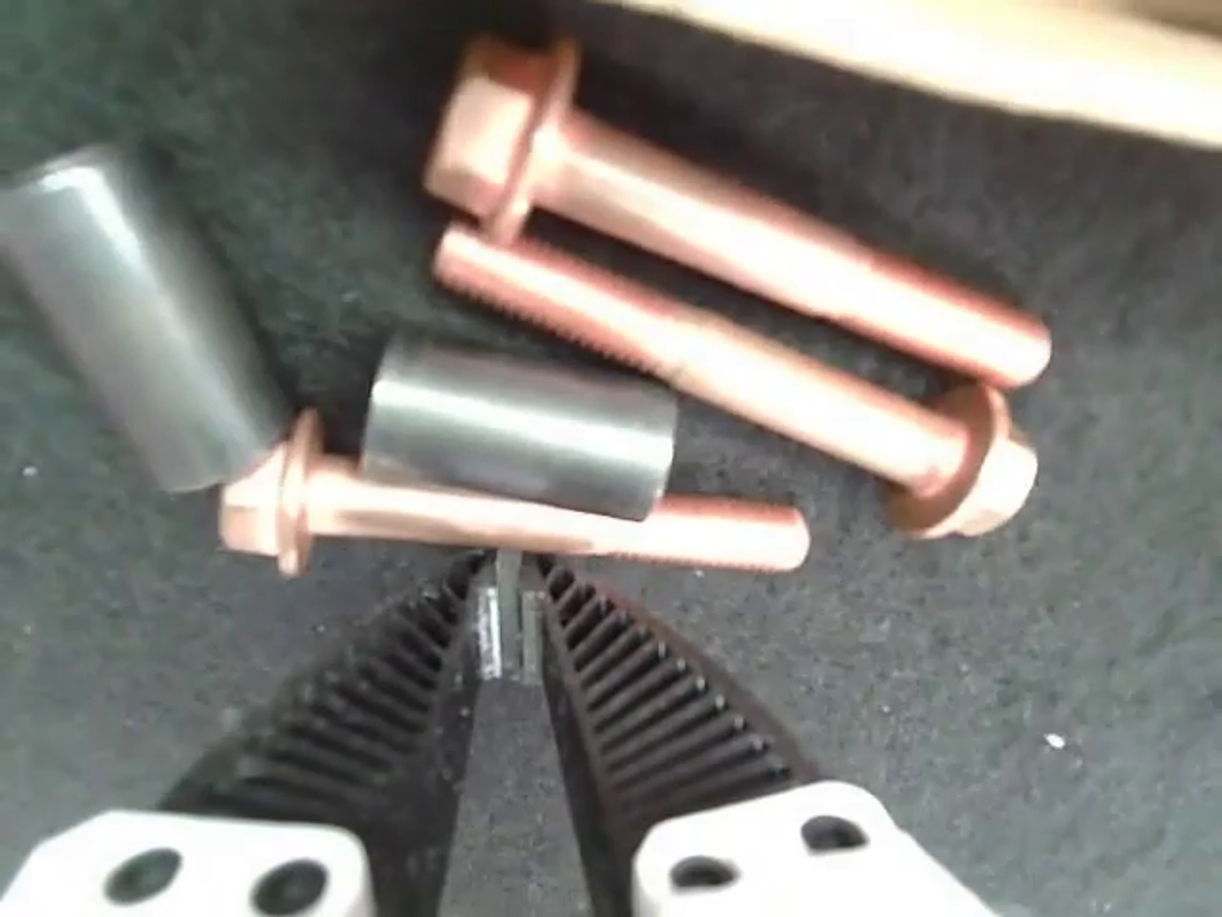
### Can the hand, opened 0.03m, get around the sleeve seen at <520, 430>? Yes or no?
yes

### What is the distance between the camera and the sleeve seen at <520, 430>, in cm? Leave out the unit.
11.0

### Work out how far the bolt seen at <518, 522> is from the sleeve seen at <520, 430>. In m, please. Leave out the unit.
0.016

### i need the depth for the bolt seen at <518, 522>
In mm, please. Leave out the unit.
120

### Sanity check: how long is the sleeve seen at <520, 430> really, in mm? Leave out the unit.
39

